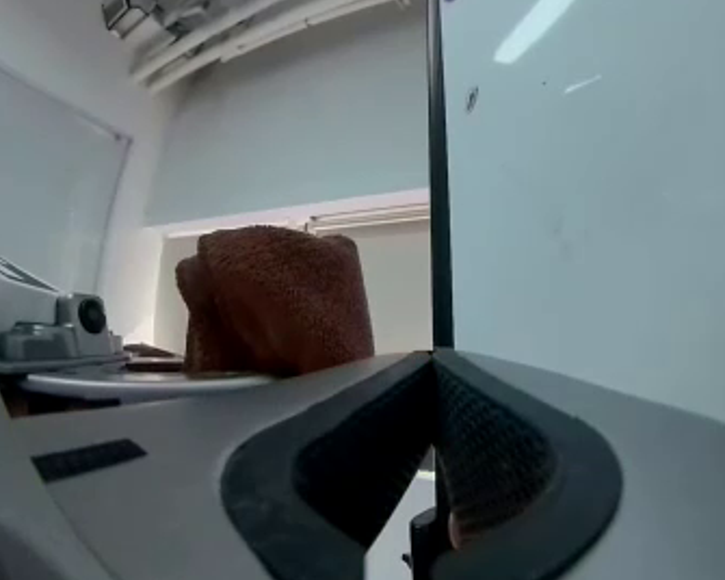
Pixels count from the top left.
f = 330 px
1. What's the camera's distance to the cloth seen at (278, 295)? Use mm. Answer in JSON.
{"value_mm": 116}
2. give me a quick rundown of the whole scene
A low, upward-tilted view past a grey and black gripper in a bright room with pale walls and pipes up by the ceiling. A bunched reddish-brown fuzzy cloth sits near the middle, with grey equipment to its left. A large pale glossy panel with a dark edge fills the right side.
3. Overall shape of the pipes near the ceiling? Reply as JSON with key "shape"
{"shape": "long and cylindrical"}
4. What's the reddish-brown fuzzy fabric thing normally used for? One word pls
Drying
